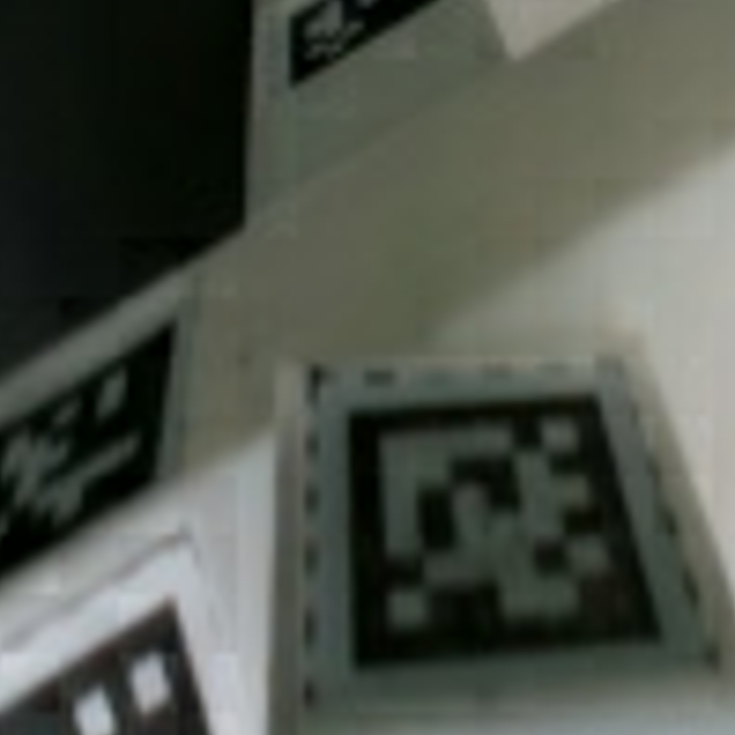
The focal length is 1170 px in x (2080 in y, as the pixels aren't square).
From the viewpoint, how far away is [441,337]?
98mm

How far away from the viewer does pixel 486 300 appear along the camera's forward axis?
0.322 feet

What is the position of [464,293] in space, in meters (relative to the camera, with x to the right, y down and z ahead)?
(0.008, -0.004, 0.100)

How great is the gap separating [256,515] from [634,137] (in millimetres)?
38

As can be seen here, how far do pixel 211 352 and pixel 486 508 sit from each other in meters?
0.041

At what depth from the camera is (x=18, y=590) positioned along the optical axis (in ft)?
0.331

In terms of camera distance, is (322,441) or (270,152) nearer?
(322,441)

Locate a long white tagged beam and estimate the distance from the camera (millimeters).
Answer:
(478, 174), 110 millimeters

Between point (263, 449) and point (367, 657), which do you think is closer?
point (367, 657)

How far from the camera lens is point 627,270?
0.098 m

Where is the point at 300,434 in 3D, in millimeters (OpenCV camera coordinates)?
(-5, 3, 84)

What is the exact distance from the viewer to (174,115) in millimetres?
193

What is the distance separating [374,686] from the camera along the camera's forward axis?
0.225 ft

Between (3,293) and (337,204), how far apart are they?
0.098 meters

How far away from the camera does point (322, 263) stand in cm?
11.2

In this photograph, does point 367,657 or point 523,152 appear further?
point 523,152

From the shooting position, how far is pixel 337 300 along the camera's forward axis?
107 millimetres
